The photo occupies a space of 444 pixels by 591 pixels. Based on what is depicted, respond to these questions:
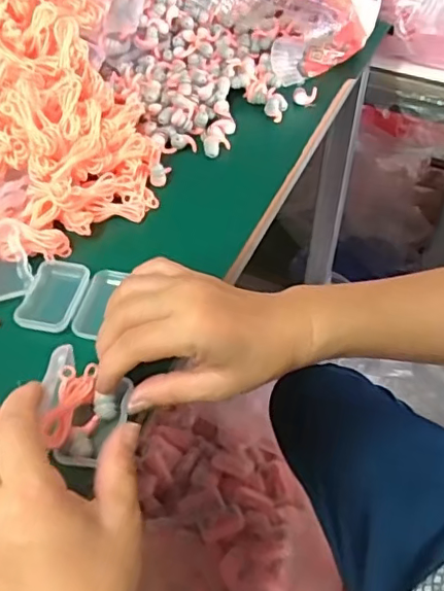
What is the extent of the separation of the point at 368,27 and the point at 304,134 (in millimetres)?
150

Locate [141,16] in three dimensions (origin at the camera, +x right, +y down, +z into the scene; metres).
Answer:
(-0.079, -0.277, 0.551)

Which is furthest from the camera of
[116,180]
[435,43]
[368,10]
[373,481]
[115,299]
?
[435,43]

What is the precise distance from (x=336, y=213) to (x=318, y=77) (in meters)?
0.413

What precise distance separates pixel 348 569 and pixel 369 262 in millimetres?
825

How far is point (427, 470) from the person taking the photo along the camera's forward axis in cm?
49.0

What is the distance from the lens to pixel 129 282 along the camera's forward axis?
0.358 metres

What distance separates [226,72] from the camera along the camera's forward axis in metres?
0.557

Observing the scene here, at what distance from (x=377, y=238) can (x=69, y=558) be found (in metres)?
1.142

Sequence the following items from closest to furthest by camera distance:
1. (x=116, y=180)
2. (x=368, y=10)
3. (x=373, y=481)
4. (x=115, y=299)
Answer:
(x=115, y=299) → (x=116, y=180) → (x=373, y=481) → (x=368, y=10)

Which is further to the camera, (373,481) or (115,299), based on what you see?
(373,481)

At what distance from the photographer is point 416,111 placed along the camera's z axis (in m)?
0.769

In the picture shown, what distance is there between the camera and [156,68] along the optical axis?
0.556 m

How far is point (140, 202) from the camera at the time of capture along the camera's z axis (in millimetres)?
463

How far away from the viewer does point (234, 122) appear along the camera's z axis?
53.4cm

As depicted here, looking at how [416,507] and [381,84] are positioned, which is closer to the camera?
[416,507]

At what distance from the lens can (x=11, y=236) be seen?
16.64 inches

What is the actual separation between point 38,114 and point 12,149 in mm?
35

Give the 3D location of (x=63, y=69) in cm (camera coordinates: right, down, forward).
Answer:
(-14.1, -20.4, 50.7)

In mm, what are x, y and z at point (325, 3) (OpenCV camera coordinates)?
(101, -287, 535)

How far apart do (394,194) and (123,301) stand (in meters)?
1.090

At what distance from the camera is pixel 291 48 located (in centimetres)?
56.8

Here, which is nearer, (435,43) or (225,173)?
(225,173)
